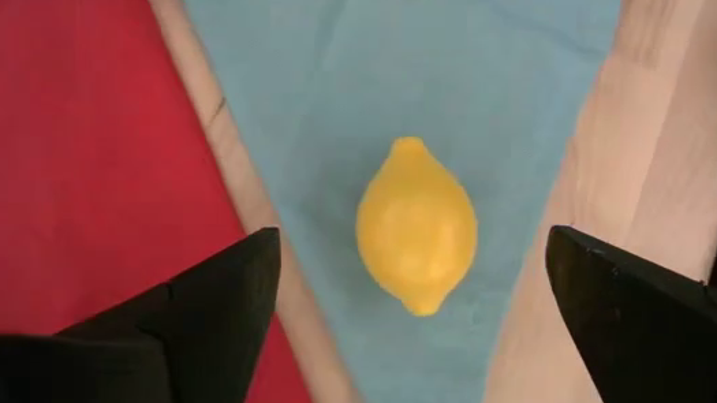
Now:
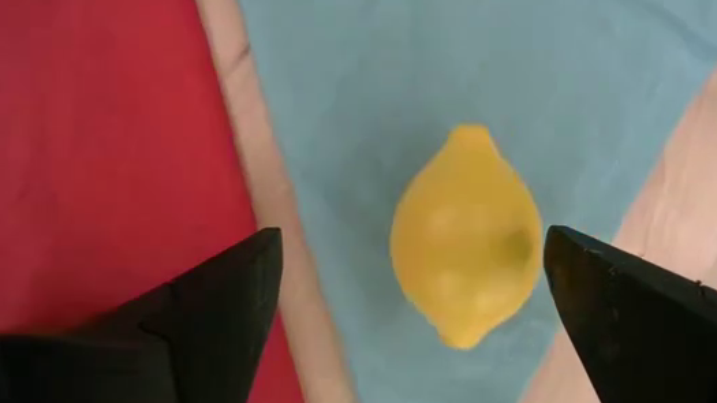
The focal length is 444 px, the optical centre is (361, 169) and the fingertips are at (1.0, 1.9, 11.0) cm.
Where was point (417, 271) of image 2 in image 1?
[380, 256]
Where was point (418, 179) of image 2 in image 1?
[372, 184]
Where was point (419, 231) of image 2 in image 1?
[378, 224]
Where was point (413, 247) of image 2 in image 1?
[374, 238]
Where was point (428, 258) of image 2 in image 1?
[387, 245]
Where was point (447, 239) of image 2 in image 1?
[401, 228]
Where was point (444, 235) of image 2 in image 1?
[398, 225]
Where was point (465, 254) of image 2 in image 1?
[415, 238]
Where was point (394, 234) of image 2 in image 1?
[358, 229]
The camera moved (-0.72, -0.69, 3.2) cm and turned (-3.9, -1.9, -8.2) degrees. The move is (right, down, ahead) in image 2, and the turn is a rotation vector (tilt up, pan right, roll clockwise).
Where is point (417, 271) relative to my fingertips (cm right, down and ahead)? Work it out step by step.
In image 1: (380, 256)
Lens distortion: small
Corrected for the turn = (380, 256) rotated by (3.9, 1.9, 8.2) degrees = (384, 228)
Disparity in y = 228 - 271 = -43 px
Pixels from centre = 228 - 169 = 59 px
Depth = (focal length · move down - pixels from centre · move ahead) / disparity = (444 · (-0.69) - 59 · 3.2) / (-43) = (-306.36 - 188.8) / (-43) = -495.16 / (-43) = 11.5 cm
Right of the camera = (x - centre x) · depth / focal length = (417 - 361) · 11.5 / 444 = 1.5 cm
Down from the camera = (y - centre y) · depth / focal length = (271 - 169) · 11.5 / 444 = 2.6 cm
Offset = (right, down, depth) - fingertips = (1.5, 2.6, 11.5) - (1.0, 1.9, 11.0) = (0.5, 0.7, 0.5) cm
Would the fingertips close on that exact spot? yes
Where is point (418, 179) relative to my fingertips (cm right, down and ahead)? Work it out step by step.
In image 1: (372, 184)
Lens distortion: small
Corrected for the turn = (372, 184) rotated by (3.9, 1.9, 8.2) degrees = (387, 156)
Disparity in x = 387 - 418 = -31 px
Pixels from centre = 387 - 361 = 26 px
Depth = (focal length · move right - pixels from centre · move ahead) / disparity = (444 · (-0.72) - 26 · 3.2) / (-31) = (-319.68 - 83.2) / (-31) = -402.88 / (-31) = 13.0 cm
Right of the camera = (x - centre x) · depth / focal length = (418 - 361) · 13.0 / 444 = 1.7 cm
Down from the camera = (y - centre y) · depth / focal length = (179 - 169) · 13.0 / 444 = 0.3 cm
Offset = (right, down, depth) - fingertips = (1.7, 0.3, 13.0) - (1.0, 1.9, 11.0) = (0.7, -1.6, 2.0) cm
Would the fingertips close on that exact spot? no
